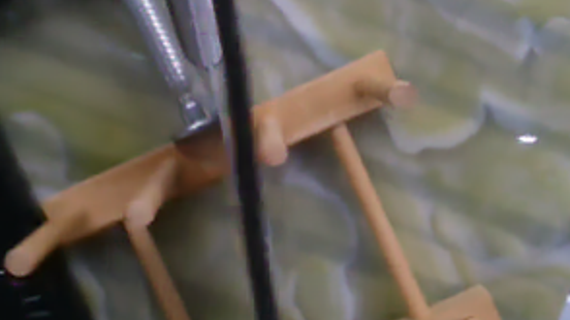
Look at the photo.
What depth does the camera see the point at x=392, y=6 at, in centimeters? 38.1 centimeters
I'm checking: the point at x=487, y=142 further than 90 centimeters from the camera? nope
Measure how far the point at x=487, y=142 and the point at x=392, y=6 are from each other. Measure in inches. 2.9 inches
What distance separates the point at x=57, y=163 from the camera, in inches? 14.9 inches
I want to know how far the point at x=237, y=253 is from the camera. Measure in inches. 15.2 inches
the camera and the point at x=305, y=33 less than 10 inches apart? nope
